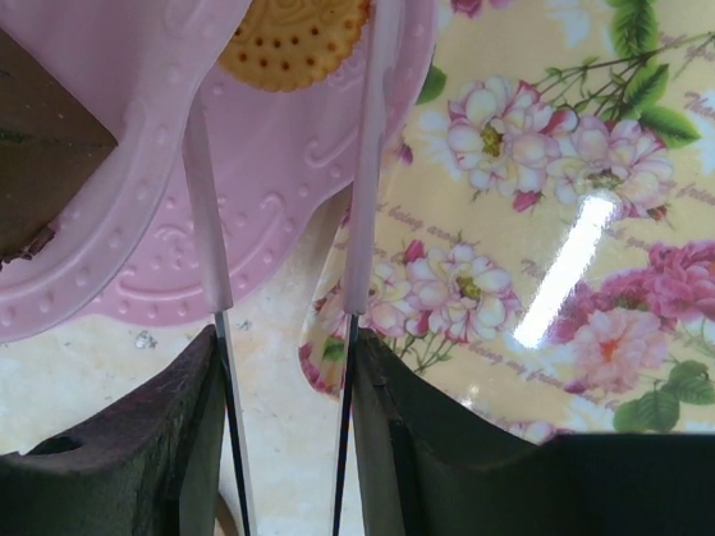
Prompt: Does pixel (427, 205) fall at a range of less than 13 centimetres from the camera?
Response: Nope

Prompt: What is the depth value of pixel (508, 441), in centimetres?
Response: Roughly 7.7 centimetres from the viewpoint.

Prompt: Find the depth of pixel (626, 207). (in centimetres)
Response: Roughly 18.8 centimetres from the viewpoint.

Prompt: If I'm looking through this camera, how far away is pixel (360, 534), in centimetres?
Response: Depth: 23.5 centimetres.

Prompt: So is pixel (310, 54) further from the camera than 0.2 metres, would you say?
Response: Nope

